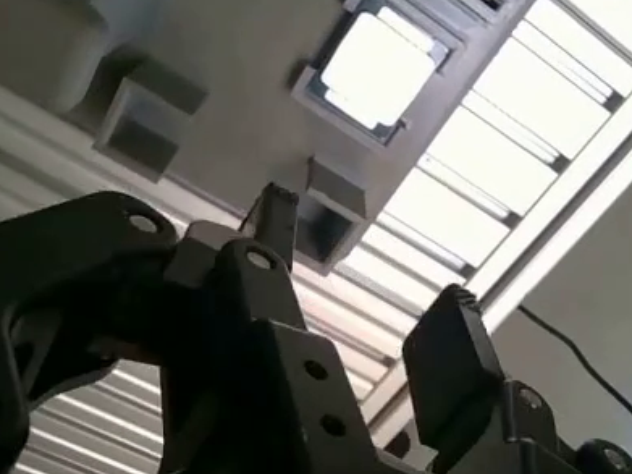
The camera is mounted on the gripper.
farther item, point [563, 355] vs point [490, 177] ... point [563, 355]
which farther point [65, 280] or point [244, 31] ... point [244, 31]
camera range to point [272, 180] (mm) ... 342
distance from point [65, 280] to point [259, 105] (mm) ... 246
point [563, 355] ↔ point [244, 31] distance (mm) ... 1325
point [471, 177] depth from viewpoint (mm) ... 346
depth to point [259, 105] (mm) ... 324
